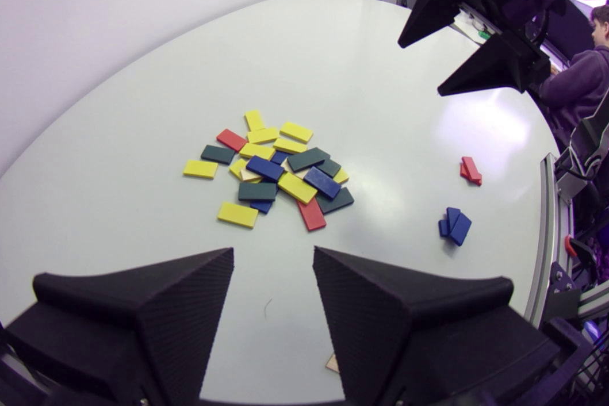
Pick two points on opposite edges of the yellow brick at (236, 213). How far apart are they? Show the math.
Actual span ≈ 4.1 cm
Endpoints: (220, 209), (255, 219)
Span in the image = √((255 - 220)² + (219 - 209)²) = 36 px
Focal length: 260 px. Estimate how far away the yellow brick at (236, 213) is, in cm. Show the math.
Distance = focal length × actual span / span in the image = 260 × 4.1 / 36 = 29.6 cm
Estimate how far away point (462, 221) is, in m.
0.260
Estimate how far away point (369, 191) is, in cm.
30.5
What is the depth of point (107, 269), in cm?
25.6
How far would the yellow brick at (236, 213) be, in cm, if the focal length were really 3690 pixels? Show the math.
Distance = focal length × actual span / span in the image = 3690 × 4.1 / 36 = 420.2 cm
